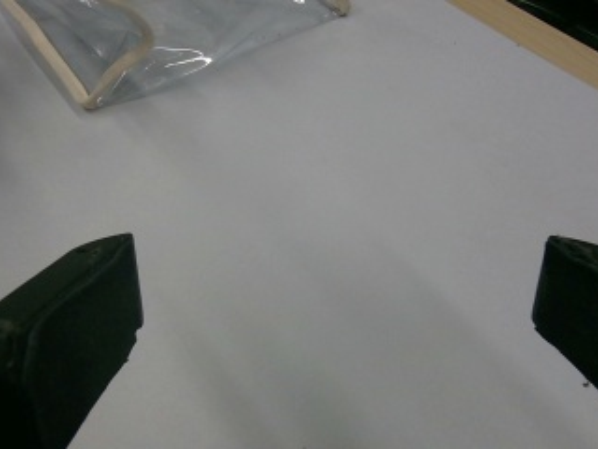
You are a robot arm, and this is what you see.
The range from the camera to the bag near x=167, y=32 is 34.4 cm.
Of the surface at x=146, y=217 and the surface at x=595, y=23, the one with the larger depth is the surface at x=595, y=23.
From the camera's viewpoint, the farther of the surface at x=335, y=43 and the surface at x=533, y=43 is the surface at x=533, y=43.
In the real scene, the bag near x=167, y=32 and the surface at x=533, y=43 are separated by 35.0 cm, point to point.
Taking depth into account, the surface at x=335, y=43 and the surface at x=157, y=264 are 24.1 cm apart.
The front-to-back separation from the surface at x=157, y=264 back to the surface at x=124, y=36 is 11.0 cm.
